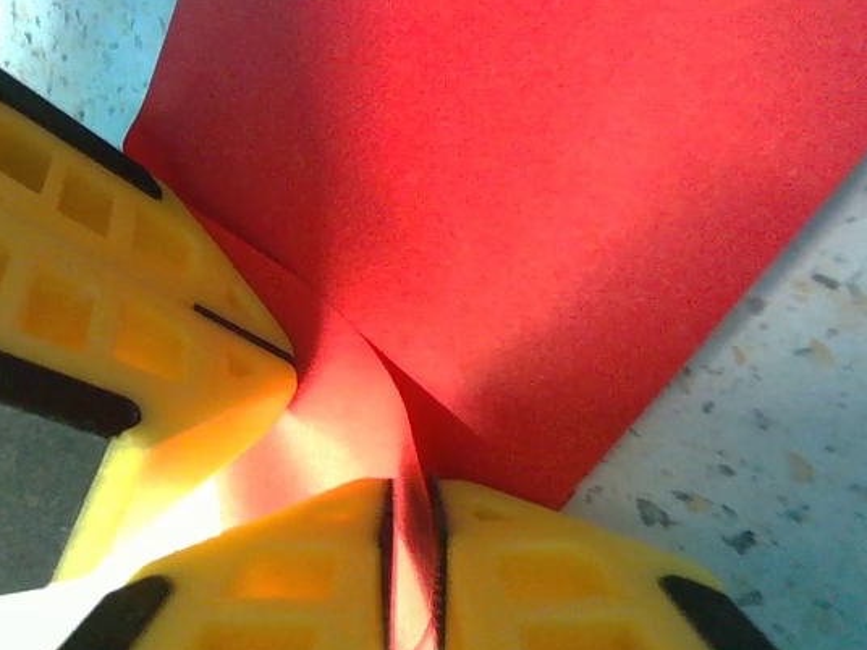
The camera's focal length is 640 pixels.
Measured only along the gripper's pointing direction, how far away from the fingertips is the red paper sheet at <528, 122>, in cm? I'd say 0.9 cm.
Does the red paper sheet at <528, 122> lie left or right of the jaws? Right, that's it.
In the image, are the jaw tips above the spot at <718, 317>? No.
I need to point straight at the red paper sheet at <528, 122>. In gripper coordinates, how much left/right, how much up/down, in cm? Move 1.4 cm to the right and 5.5 cm up.
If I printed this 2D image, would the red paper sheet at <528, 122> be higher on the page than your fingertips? Yes.
